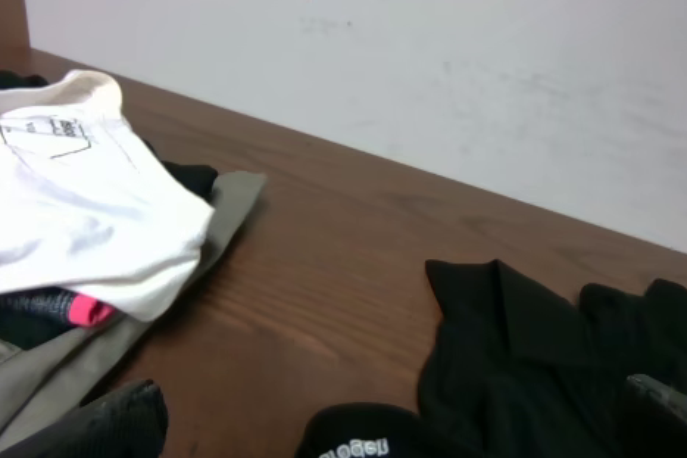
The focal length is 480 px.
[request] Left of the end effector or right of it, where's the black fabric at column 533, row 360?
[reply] Right.
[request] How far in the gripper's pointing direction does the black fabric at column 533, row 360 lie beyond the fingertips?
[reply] Approx. 20.7 cm.
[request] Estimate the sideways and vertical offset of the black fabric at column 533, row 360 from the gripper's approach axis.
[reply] 10.5 cm to the right / 16.9 cm down.
